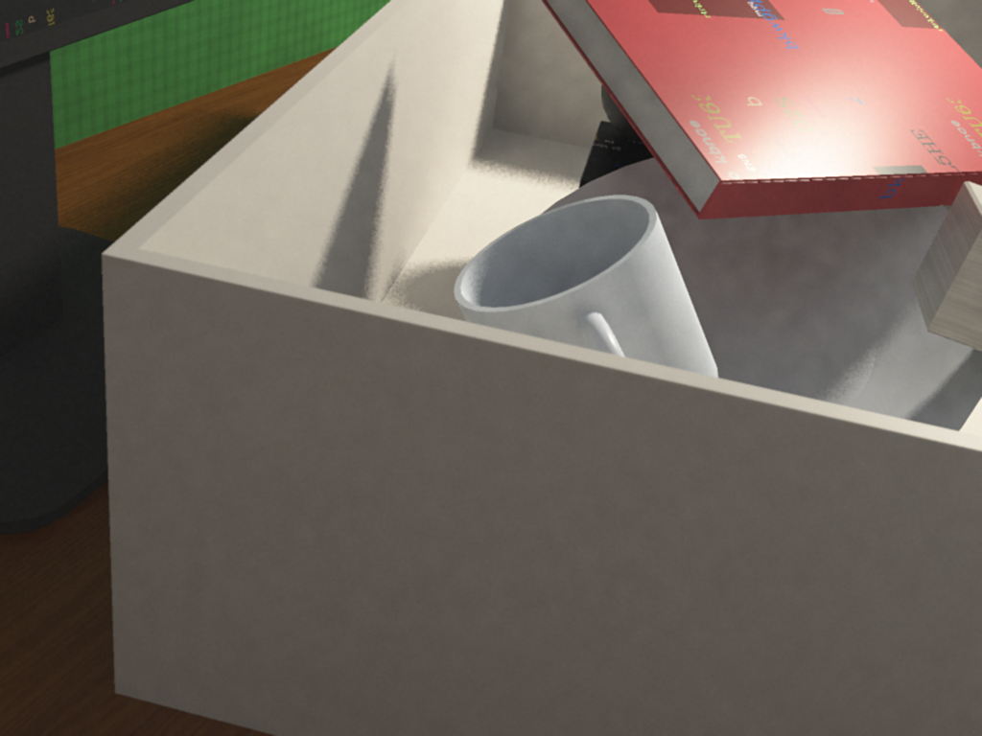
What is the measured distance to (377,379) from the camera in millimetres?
351

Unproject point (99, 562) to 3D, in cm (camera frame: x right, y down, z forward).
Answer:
(-15.2, 7.5, 49.2)

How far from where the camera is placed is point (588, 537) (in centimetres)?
36.2

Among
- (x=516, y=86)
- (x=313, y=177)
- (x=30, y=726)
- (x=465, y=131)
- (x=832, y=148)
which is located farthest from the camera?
(x=516, y=86)

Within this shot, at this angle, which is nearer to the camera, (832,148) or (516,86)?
(832,148)

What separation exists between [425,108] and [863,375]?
273 millimetres

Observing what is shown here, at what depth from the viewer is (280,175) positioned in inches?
18.37

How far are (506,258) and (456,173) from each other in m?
0.304

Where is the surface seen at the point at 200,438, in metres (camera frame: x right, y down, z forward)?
(-0.086, 0.021, 0.374)

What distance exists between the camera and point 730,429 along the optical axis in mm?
335

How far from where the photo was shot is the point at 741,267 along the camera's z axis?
0.653 m

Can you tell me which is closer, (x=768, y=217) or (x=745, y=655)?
(x=745, y=655)

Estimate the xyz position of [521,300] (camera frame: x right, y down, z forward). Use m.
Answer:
(0.013, -0.029, 0.549)

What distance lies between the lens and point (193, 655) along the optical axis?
42.0 centimetres

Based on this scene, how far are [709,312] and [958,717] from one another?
0.302 m

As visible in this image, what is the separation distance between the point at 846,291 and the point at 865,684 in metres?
0.298

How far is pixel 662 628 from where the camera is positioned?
1.223 ft

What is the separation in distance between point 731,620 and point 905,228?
0.327m

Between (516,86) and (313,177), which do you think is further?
(516,86)

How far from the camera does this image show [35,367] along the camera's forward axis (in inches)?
22.90

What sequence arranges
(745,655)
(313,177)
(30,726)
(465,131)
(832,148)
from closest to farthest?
(745,655) < (30,726) < (313,177) < (832,148) < (465,131)

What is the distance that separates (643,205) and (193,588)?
230 millimetres

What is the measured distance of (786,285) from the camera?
638 mm
